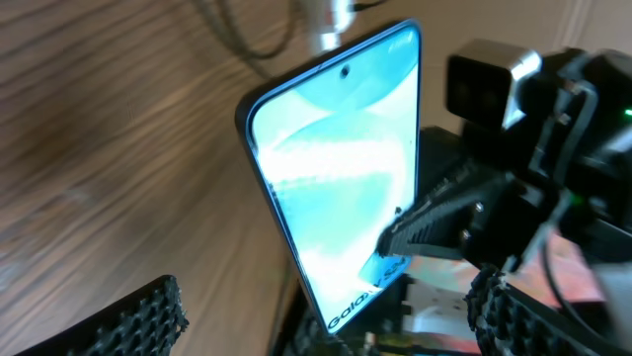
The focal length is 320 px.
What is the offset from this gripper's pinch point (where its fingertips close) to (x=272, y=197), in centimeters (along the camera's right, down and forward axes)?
(-1.4, -2.8, 1.0)

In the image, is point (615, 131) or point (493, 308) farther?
point (615, 131)

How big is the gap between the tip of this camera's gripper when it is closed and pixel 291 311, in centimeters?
42.7

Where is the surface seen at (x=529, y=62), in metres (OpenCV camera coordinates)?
(0.109, -0.059, 0.163)

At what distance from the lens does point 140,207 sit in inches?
8.58

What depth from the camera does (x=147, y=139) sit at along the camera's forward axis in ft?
0.718

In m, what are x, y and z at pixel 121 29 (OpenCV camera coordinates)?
(-0.119, -0.092, 0.194)

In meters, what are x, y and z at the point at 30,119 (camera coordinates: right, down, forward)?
(-0.139, -0.029, 0.154)

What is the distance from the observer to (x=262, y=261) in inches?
15.40

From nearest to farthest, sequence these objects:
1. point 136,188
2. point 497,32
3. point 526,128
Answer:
point 526,128, point 136,188, point 497,32

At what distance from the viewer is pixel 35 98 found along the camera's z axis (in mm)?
155

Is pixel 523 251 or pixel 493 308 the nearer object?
pixel 493 308

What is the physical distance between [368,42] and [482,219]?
0.140 meters

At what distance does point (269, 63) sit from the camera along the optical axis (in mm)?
367

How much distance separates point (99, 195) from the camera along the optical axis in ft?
0.622

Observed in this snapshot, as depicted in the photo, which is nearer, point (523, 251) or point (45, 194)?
point (45, 194)

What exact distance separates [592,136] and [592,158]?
0.050 ft

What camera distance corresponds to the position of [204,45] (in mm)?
264

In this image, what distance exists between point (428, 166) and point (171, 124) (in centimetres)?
18.4

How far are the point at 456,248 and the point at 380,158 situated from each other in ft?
0.337

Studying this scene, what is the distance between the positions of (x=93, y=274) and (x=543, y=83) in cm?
27.2

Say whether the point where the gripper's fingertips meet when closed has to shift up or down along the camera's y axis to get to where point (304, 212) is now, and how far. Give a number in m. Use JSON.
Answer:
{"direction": "up", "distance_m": 0.021}

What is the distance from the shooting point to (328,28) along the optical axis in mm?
437

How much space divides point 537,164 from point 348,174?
0.141 metres

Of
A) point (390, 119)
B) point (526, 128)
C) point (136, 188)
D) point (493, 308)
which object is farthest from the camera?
point (136, 188)

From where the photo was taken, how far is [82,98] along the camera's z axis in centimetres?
17.6

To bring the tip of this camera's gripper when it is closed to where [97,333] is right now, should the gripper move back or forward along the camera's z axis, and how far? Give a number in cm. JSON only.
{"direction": "back", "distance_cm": 3.5}
